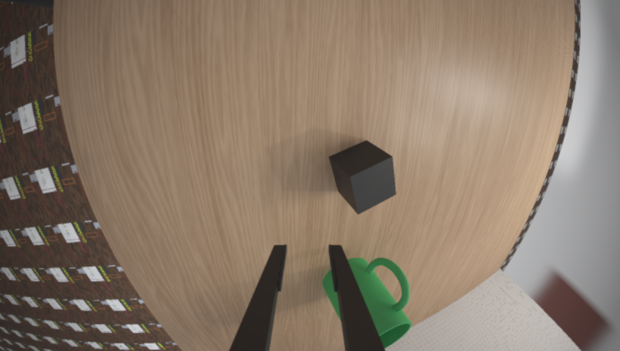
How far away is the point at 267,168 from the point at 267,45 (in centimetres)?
10.4

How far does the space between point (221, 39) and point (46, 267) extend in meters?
1.659

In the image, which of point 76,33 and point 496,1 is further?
point 496,1

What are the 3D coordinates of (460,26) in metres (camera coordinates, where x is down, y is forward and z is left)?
(-0.172, 0.215, -0.175)

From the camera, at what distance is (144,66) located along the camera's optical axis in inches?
5.58

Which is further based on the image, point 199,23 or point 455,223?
point 455,223

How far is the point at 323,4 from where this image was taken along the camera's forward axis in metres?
0.166

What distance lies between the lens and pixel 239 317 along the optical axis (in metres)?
0.299

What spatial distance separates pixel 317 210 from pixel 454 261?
0.411m

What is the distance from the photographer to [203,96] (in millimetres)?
169

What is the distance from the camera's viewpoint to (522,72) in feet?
0.951

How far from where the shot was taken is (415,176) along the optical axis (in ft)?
0.943

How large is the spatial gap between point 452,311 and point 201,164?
0.815m

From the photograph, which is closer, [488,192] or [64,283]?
[488,192]

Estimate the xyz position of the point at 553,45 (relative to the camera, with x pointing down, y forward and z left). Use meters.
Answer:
(-0.290, 0.303, -0.544)

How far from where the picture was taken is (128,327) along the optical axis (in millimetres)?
1122

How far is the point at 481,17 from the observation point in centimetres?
21.7
